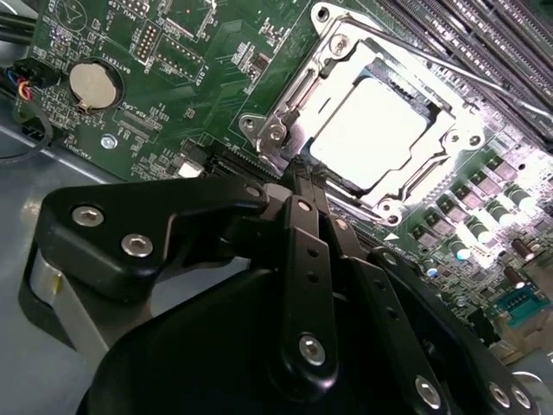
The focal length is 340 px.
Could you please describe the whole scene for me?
A black robotic gripper with silver screws reaches over a green computer circuit board. The board holds a shiny metal processor assembly, a round coin battery and many small electronic parts. A smooth grey surface shows at the left side.
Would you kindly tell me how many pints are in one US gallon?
Eight pints
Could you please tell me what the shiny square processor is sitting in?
The metal-framed socket
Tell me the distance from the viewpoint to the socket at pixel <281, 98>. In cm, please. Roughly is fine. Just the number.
15
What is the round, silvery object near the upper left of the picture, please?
It is a coin cell battery in a round black holder.
